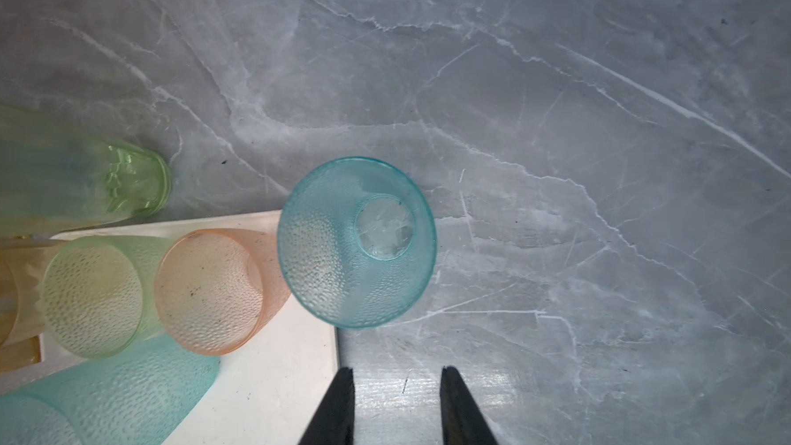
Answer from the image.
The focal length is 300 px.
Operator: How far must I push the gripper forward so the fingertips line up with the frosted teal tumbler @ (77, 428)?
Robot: 0.030 m.
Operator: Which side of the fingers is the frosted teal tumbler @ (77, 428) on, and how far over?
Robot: Left by 0.165 m.
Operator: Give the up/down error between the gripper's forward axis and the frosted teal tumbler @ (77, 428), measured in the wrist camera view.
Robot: Down by 0.074 m.
